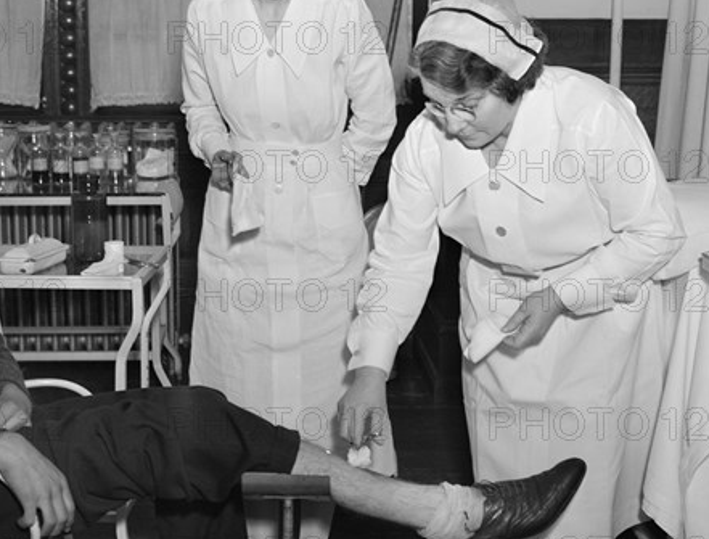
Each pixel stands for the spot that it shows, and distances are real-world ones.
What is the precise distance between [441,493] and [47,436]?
2.14 ft

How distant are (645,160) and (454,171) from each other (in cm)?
31

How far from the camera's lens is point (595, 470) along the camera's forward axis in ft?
7.48

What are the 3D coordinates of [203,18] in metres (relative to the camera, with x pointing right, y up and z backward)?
(-0.31, 0.51, -2.68)

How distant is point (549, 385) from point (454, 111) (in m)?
0.51

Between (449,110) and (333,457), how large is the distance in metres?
0.59

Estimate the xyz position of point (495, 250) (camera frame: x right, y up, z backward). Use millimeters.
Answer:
(240, 33, -2236)

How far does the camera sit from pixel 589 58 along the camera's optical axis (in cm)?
395

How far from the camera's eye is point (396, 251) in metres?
2.28

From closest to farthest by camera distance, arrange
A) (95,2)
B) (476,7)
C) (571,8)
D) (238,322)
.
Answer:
(476,7), (238,322), (571,8), (95,2)

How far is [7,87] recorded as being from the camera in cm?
455

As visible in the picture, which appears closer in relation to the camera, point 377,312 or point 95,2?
point 377,312

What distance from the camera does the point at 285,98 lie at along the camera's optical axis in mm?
2691

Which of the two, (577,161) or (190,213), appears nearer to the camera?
(577,161)

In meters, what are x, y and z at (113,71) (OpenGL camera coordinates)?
(-0.84, 0.69, -4.56)

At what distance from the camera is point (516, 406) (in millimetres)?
2277

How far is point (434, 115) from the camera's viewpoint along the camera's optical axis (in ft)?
6.98

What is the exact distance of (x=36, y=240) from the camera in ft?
10.4

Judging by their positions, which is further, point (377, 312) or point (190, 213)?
point (190, 213)

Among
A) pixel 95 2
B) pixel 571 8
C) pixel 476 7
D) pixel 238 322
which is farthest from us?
pixel 95 2

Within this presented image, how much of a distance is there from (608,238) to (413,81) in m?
2.16

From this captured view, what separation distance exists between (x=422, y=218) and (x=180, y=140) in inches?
99.3

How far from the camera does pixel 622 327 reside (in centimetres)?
223
